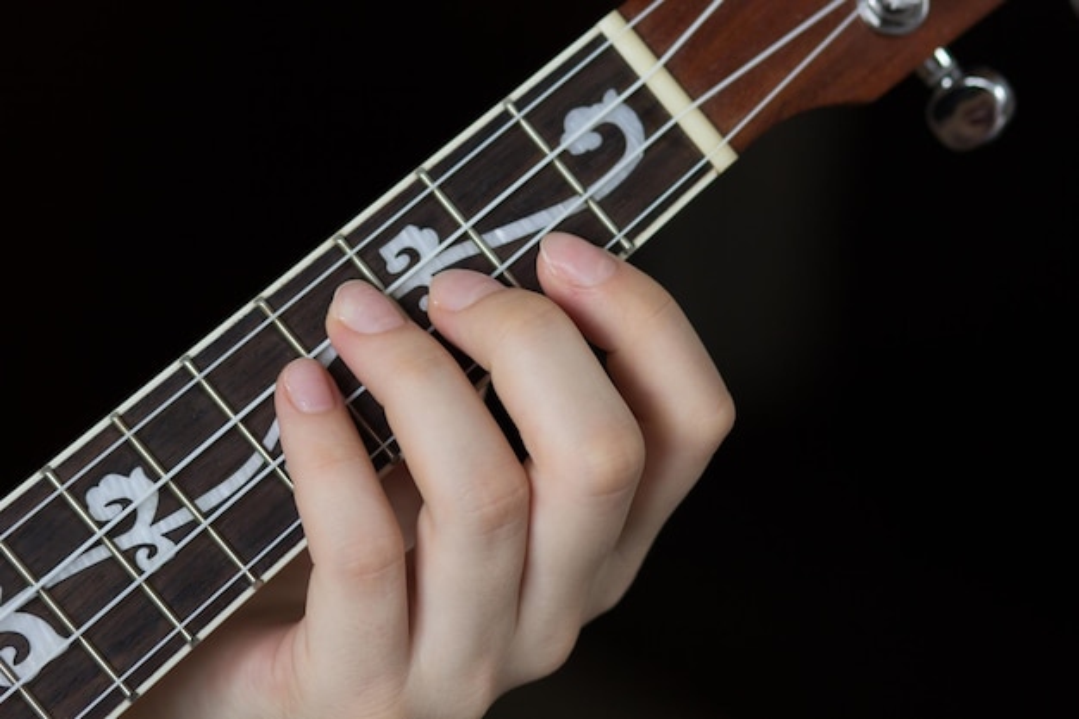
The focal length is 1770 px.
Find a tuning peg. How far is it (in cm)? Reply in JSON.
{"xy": [966, 102], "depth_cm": 35.0}
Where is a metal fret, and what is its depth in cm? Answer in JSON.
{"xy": [183, 500], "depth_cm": 33.2}
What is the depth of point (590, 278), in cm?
33.2
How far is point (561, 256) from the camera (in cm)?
33.1
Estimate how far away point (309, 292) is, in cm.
33.4
